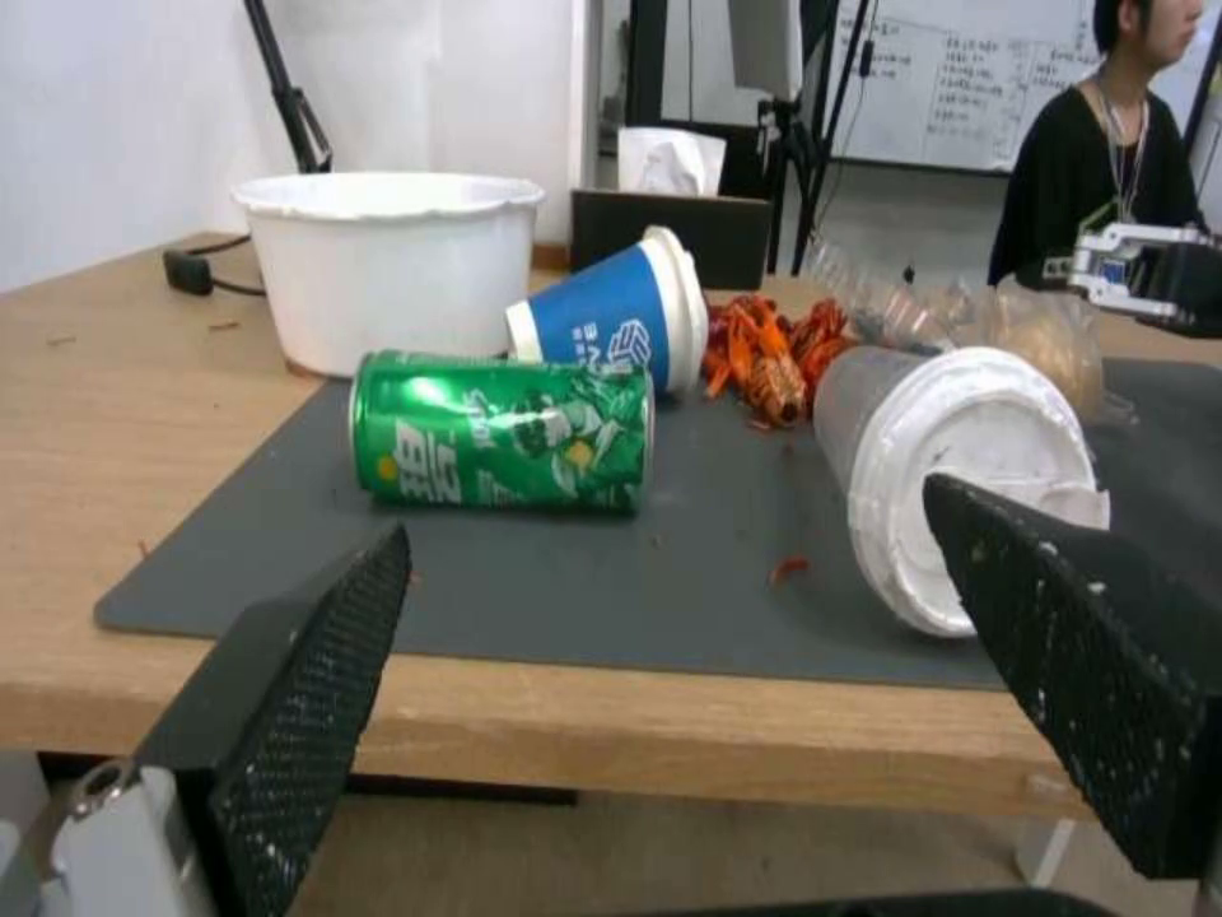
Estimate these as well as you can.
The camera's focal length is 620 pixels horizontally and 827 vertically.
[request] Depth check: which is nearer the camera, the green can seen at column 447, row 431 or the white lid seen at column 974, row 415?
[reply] The white lid
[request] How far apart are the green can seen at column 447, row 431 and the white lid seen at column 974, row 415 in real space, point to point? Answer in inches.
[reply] 8.5 in
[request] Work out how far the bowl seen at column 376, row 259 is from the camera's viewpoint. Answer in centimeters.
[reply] 38.9 cm
